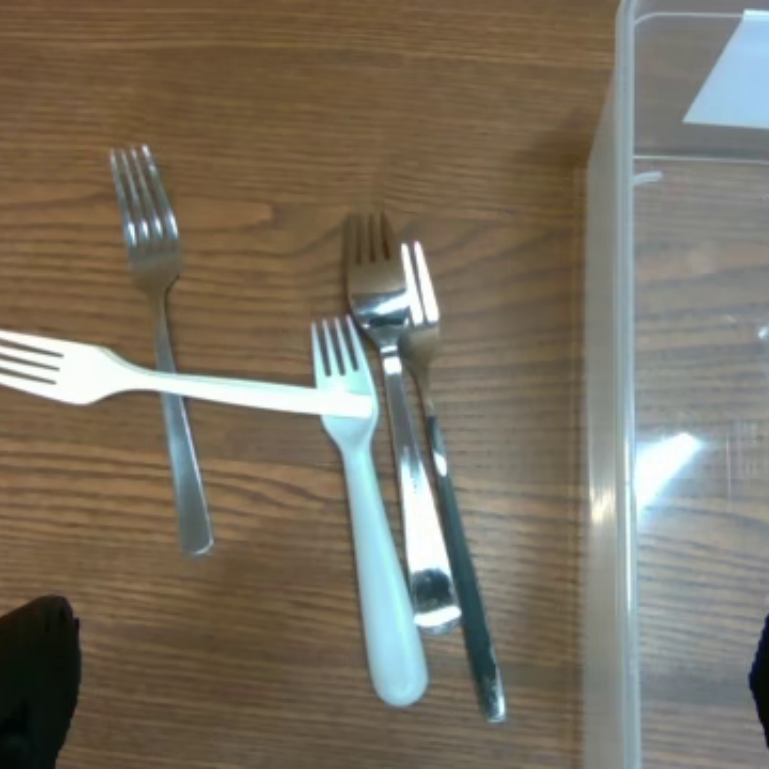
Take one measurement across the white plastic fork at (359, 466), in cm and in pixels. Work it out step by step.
Real size ≈ 16.5 cm
Opposite edges: (332, 319), (404, 705)
Size in the image = √((404 - 332)² + (705 - 319)²) = 393 px
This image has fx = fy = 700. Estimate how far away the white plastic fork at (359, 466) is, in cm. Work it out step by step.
Distance = focal length · real size / size in the image = 700 · 16.5 / 393 = 29.4 cm
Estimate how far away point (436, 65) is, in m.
0.348
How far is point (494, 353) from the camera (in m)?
0.312
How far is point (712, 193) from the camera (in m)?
0.331
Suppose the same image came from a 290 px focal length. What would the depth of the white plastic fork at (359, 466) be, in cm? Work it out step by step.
Distance = focal length · real size / size in the image = 290 · 16.5 / 393 = 12.2 cm
